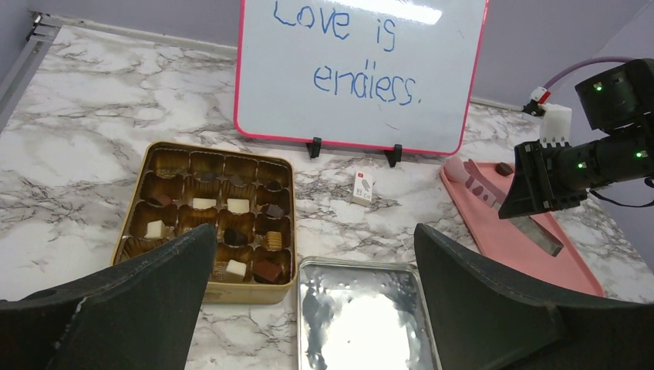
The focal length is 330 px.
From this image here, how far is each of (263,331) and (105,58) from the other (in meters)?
0.500

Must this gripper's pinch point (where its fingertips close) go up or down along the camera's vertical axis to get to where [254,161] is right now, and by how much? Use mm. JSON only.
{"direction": "up", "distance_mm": 55}

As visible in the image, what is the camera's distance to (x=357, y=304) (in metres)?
0.425

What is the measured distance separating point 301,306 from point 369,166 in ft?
0.920

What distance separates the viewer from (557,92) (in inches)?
36.46

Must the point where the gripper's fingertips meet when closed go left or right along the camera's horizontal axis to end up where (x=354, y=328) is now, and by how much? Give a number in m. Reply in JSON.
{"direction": "right", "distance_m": 0.037}

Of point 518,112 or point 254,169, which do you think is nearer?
point 254,169

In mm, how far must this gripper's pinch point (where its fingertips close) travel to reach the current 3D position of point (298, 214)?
333

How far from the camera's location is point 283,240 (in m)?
0.409

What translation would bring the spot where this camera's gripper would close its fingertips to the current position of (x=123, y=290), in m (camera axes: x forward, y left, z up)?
(-0.068, 0.043, -0.006)

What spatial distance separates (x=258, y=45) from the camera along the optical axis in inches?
19.00

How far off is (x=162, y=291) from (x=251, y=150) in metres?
0.438

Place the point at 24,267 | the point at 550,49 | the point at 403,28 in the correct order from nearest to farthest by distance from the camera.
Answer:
the point at 24,267
the point at 403,28
the point at 550,49

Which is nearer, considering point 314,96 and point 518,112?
point 314,96

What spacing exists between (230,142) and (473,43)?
459 millimetres

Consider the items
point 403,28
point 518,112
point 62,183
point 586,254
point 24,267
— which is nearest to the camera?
point 24,267

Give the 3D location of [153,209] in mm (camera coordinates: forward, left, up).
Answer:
(368, 196, -22)

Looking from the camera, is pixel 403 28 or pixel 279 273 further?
pixel 403 28

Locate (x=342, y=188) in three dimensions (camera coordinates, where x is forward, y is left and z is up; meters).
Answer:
(0.536, -0.019, 0.001)

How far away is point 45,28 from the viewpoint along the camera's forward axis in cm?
54.9

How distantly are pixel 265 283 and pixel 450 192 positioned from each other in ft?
1.265

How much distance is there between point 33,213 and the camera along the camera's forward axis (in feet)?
1.201

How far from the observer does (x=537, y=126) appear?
89.3cm

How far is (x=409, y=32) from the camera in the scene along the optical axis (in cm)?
55.2

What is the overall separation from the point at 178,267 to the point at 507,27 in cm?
85.5

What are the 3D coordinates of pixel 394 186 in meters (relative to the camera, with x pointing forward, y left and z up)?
(0.578, -0.111, 0.005)

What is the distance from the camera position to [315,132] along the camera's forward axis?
540mm
